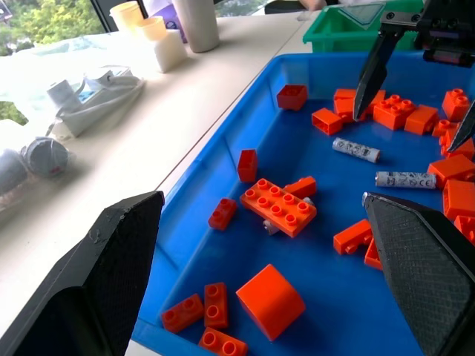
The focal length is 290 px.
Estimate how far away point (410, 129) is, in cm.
28.9
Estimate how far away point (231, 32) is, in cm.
64.8
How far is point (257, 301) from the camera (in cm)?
17.5
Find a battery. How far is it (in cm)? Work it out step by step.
Location: (353, 148)
Edges: (333, 142), (379, 157)
Apparent span = √((379 - 333)² + (157 - 142)²) = 48 px
Real span ≈ 4.5 cm
Distance from the camera = focal length · real span / apparent span = 290 · 4.5 / 48 = 27.2 cm
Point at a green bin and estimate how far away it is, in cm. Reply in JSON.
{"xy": [346, 20], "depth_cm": 42.8}
